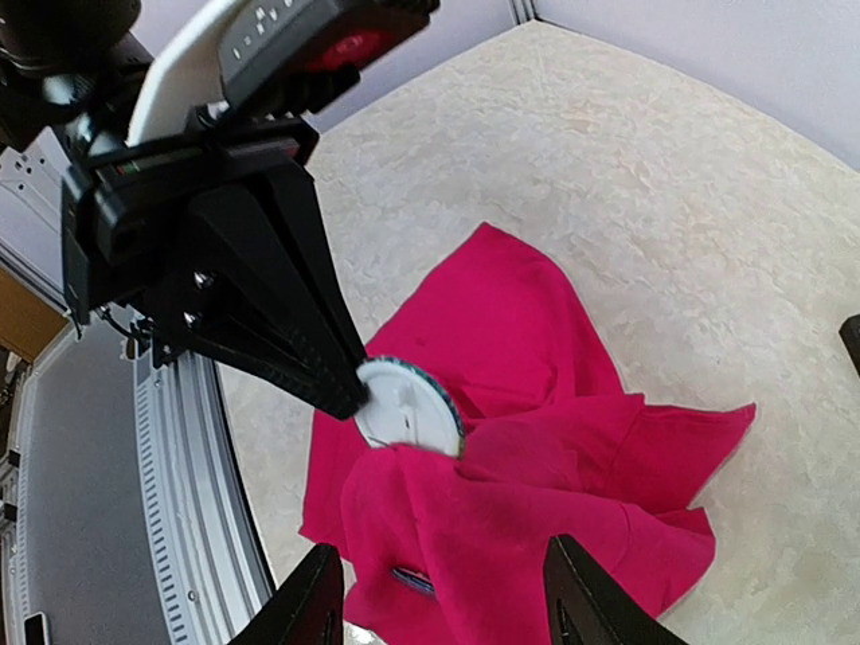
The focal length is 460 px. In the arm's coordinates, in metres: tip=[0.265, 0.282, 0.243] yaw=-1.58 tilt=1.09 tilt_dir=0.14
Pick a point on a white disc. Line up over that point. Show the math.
White disc: pixel (410, 410)
Spot straight below the gripper: (533, 592)
Gap right in the picture ≈ -0.010 m
Gap up in the picture ≈ 0.045 m
Picture right, in the arm's axes = (cos(yaw), sin(yaw)) = (cos(-1.58), sin(-1.58)) = (-0.009, -1.000)
Picture up, in the arm's axes = (-sin(yaw), cos(yaw)) = (1.000, -0.009)
Move = gap right × picture right + gap up × picture up = -0.010 × (-0.009, -1.000) + 0.045 × (1.000, -0.009) = (0.045, 0.010) m
Target = tip + move = (0.265, 0.282) + (0.045, 0.010) = (0.310, 0.292) m
Distance to move = √(0.045² + 0.010²) = 0.046 m
Already lined up (within 0.02 m)? 0.046 ≥ 0.02, so no
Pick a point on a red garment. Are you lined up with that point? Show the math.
Red garment: pixel (640, 453)
Spot straight below the gripper: (533, 592)
Gap right in the picture ≈ 0.082 m
Gap up in the picture ≈ 0.079 m
Picture right, in the arm's axes = (cos(yaw), sin(yaw)) = (cos(-1.58), sin(-1.58)) = (-0.009, -1.000)
Picture up, in the arm's axes = (-sin(yaw), cos(yaw)) = (1.000, -0.009)
Move = gap right × picture right + gap up × picture up = 0.082 × (-0.009, -1.000) + 0.079 × (1.000, -0.009) = (0.078, -0.083) m
Target = tip + move = (0.265, 0.282) + (0.078, -0.083) = (0.343, 0.199) m
Distance to move = √(0.078² + (-0.083)²) = 0.114 m
Lined up (within 0.02 m)? 0.114 ≥ 0.02, so no
